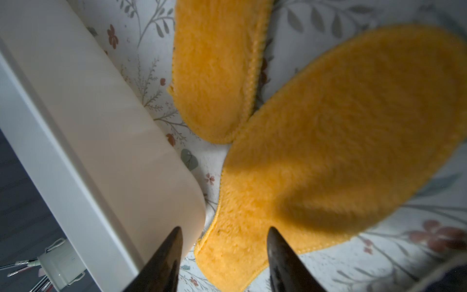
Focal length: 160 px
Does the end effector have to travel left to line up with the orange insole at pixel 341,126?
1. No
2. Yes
1
